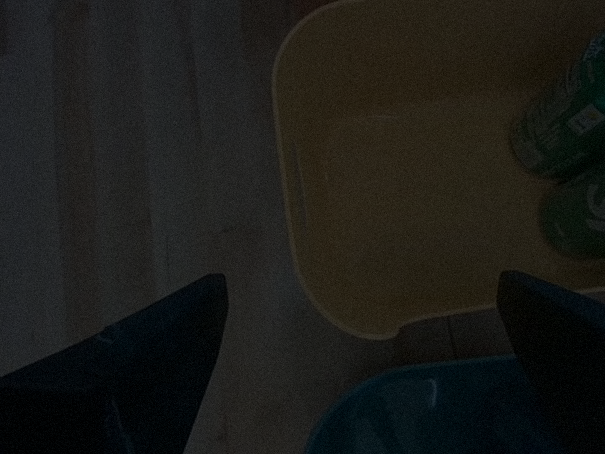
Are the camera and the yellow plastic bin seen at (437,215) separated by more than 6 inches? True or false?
true
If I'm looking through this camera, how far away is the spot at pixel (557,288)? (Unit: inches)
3.5
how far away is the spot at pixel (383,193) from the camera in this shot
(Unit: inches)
12.6
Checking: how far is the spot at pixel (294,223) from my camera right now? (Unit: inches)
8.3
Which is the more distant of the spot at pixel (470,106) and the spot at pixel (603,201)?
spot at pixel (470,106)
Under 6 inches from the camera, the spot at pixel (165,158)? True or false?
false
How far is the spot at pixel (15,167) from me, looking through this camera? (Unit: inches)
14.0
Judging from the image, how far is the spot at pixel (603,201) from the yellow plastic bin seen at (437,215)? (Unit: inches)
4.5
